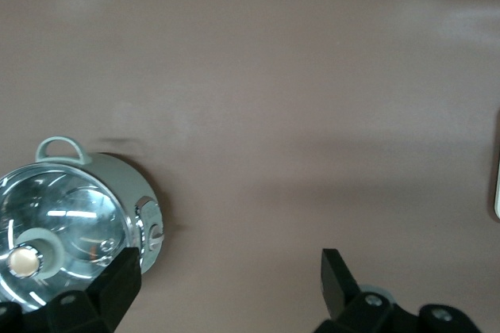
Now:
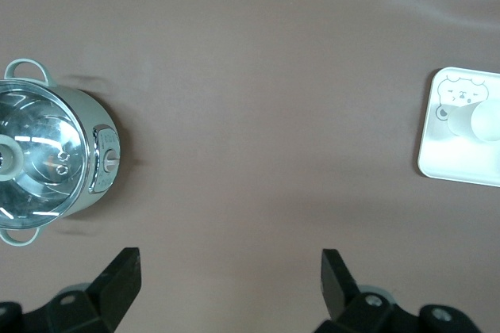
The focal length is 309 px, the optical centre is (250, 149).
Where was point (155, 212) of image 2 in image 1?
[201, 281]
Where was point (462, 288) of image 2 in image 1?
out of view
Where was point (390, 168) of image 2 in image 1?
[462, 217]
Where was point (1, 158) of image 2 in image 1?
[40, 257]
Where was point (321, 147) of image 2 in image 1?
[381, 199]
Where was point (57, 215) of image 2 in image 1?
hidden
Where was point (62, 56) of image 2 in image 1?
[91, 119]
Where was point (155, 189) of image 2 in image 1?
[200, 255]
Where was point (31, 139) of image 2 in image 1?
[66, 213]
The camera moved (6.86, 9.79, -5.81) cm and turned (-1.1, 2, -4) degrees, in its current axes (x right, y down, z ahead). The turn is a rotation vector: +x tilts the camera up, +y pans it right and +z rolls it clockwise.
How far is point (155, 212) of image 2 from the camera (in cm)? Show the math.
Match in image 1: (201, 281)
Lens distortion: small
With the camera's turn undone = (201, 281) rotated by (1.1, -2, 4) degrees = (181, 271)
Disparity in y = 271 - 212 = 59 px
Pixels from centre = 271 - 149 = 122 px
Depth = (focal length * move down - pixels from centre * move ahead) / disparity = (309 * 9.79 - 122 * (-5.81)) / 59 = (3025.11 - (-708.82)) / 59 = 3733.93 / 59 = 63.3 cm
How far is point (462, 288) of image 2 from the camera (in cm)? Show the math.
Match in image 1: out of view, so can't triangulate
Depth by eye ≈ 64.1 cm
